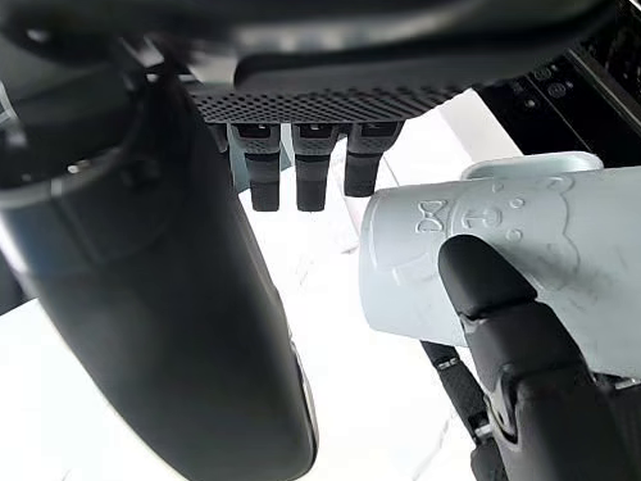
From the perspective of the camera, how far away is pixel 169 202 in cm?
4.8

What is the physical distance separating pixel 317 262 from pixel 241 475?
49.7 cm

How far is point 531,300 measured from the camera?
110 mm

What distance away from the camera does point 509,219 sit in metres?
0.14

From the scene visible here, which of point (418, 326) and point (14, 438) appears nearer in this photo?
point (418, 326)

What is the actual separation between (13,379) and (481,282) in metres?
0.94

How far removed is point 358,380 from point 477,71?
494 mm

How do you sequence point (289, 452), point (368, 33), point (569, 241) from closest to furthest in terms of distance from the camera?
point (368, 33), point (289, 452), point (569, 241)

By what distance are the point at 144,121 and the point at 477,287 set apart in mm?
98

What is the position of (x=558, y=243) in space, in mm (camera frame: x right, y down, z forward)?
(77, 1, 130)

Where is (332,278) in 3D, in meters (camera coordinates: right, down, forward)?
(0.016, 0.056, 0.556)

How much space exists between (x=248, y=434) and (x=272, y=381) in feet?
0.04

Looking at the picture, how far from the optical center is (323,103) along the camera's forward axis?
79 millimetres

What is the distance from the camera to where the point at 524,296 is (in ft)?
0.36

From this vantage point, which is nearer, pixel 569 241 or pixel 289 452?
pixel 289 452

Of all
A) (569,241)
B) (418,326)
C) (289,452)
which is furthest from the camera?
(418,326)

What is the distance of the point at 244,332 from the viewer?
0.205 ft

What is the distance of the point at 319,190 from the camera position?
16.8cm

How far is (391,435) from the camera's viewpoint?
473 mm

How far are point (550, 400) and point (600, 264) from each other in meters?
0.06

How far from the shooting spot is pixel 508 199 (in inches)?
5.62

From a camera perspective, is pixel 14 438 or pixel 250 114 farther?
pixel 14 438

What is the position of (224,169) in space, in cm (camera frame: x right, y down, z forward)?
(-1.5, -1.1, 6.0)
